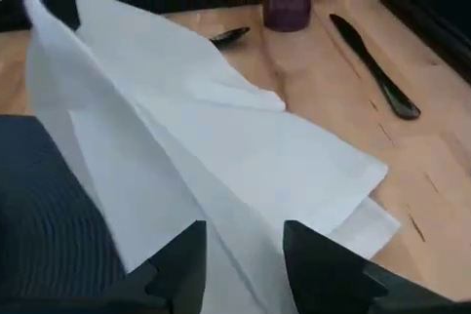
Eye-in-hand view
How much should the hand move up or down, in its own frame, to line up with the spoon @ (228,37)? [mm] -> up: 81 millimeters
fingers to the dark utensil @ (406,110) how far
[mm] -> 257 millimeters
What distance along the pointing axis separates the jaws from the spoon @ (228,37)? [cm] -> 33.5 centimeters
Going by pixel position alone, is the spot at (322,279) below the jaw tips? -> yes
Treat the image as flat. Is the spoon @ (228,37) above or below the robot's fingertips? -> above
